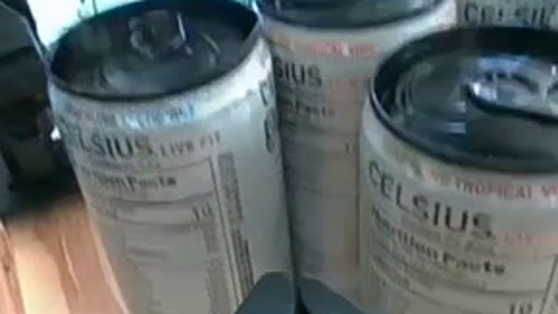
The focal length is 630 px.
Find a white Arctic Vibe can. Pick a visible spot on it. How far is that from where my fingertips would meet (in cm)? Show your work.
Where the fingertips would meet: at (307, 298), depth ≈ 10.9 cm
White Arctic Vibe can: at (164, 103), depth ≈ 14.0 cm
Ahead = object depth - fingertip depth = 14.0 - 10.9 = 3.1 cm
Right of the fingertips ≈ -2.9 cm
Down from the fingertips ≈ -3.8 cm
Total distance = √(ahead² + right² + down²) = √(3.1² + (-2.9)² + (-3.8)²) = 5.7 cm
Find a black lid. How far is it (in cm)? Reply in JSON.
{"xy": [514, 99], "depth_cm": 12.1}
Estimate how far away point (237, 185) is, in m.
0.161
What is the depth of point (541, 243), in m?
0.111
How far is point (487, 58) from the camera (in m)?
0.135
